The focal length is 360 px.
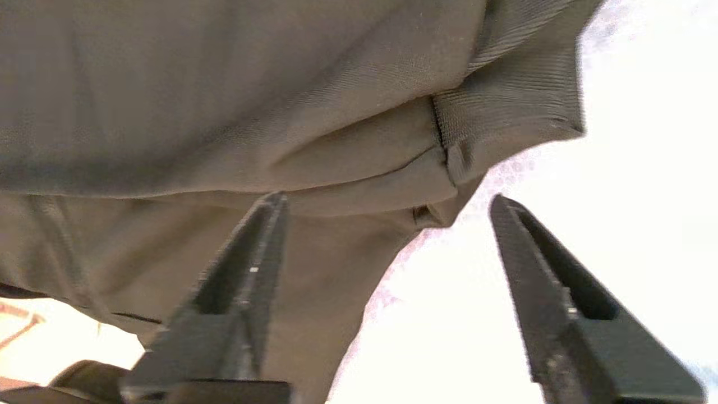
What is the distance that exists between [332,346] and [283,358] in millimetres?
44

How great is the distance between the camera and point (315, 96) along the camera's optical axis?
19.0cm

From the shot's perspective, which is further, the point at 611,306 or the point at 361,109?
the point at 361,109

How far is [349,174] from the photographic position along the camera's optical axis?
0.205 meters

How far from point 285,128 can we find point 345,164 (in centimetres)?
3.9

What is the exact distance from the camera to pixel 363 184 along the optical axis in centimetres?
21.1

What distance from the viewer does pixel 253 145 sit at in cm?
20.4

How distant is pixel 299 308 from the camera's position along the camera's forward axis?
10.38 inches

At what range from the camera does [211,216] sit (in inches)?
10.19

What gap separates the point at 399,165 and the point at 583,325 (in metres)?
0.140

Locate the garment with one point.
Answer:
(224,84)

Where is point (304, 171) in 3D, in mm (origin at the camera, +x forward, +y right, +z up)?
(207, -32, 18)

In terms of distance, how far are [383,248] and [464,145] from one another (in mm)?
91

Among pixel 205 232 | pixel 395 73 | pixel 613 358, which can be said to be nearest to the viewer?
pixel 613 358

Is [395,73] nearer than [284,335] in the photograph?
Yes

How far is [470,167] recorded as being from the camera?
0.632ft

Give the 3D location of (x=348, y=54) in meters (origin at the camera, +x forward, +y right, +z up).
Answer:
(0.188, -0.007, 0.078)

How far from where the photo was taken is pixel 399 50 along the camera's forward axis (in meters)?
0.174
